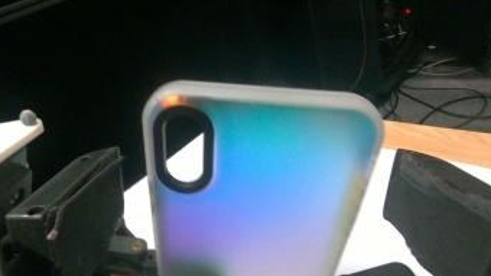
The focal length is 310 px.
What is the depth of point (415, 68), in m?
1.85
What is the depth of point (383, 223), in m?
0.34
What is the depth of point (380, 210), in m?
0.35
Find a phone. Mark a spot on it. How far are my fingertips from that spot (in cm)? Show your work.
Where the fingertips would meet: at (246, 164), depth ≈ 11.2 cm
Phone: at (253, 221), depth ≈ 11.3 cm
Forward = object depth − fingertip depth = 11.3 − 11.2 = 0.1 cm
Right of the fingertips ≈ 0.3 cm
Down from the fingertips ≈ 2.1 cm
Straight-line distance = √(forward² + right² + down²) = √(0.1² + 0.3² + 2.1²) = 2.1 cm
